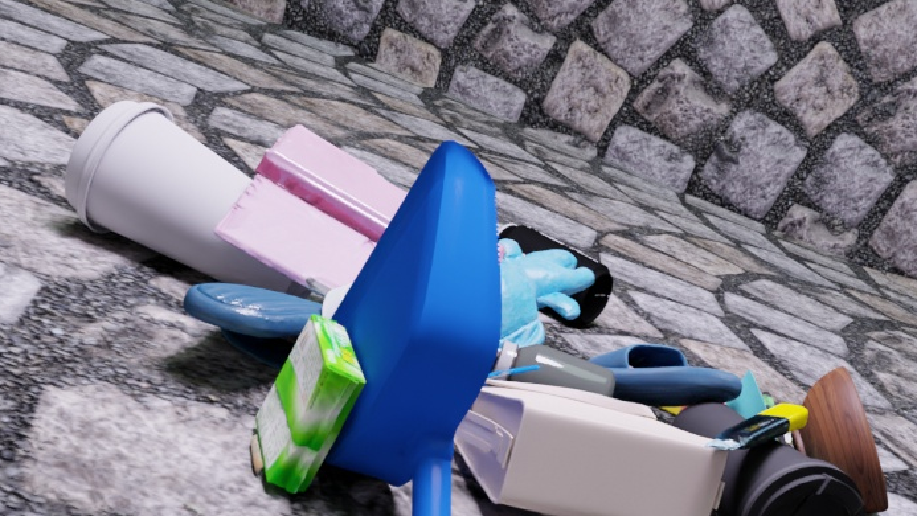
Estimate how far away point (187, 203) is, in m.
1.05
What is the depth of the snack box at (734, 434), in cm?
129.4
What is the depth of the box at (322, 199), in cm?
109.4
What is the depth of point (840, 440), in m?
1.16
